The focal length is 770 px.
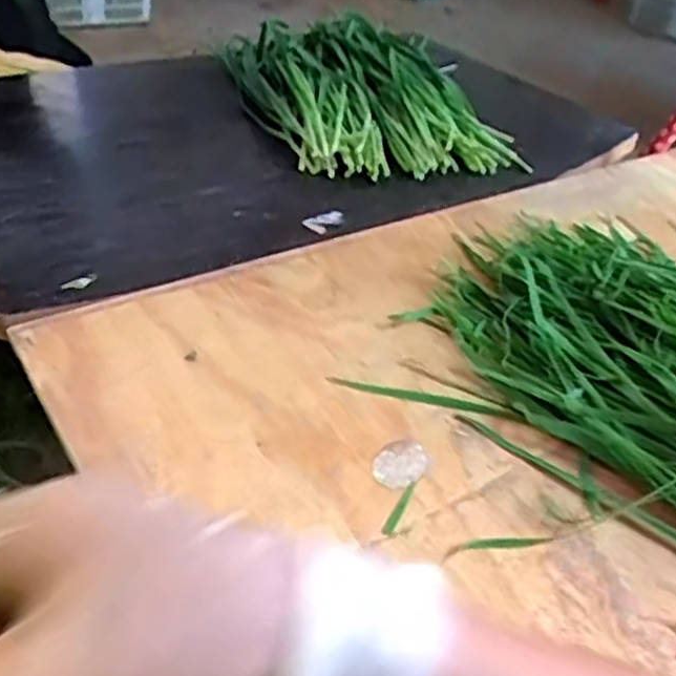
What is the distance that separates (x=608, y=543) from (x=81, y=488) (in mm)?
390

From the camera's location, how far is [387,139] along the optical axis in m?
0.929

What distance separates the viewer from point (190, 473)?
1.665 feet

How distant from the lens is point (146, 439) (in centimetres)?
52.6

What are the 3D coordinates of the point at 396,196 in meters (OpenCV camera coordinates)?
(0.066, -0.159, 0.870)

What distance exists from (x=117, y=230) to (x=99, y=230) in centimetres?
1.7

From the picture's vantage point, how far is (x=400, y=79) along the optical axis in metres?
0.984

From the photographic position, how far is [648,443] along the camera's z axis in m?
0.524

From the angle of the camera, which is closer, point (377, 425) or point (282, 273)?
point (377, 425)

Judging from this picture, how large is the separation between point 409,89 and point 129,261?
44.6 centimetres

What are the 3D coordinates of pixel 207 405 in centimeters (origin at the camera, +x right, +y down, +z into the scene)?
(-9.3, 4.8, 55.4)

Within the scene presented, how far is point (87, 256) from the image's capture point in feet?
2.334

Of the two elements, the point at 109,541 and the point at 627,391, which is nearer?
the point at 109,541

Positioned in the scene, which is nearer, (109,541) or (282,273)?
(109,541)

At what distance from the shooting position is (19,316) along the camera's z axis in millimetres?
620

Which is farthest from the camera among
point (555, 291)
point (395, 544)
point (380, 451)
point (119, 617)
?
point (555, 291)

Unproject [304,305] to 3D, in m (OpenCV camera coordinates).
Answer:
(-0.028, -0.027, 0.654)

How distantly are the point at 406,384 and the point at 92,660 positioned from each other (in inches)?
16.85

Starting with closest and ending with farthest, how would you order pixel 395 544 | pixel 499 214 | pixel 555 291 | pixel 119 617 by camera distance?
1. pixel 119 617
2. pixel 395 544
3. pixel 555 291
4. pixel 499 214

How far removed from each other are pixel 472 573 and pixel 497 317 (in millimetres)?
245

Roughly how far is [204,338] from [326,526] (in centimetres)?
19.4

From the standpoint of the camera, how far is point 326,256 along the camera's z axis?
71.2 centimetres

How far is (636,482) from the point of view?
530 mm
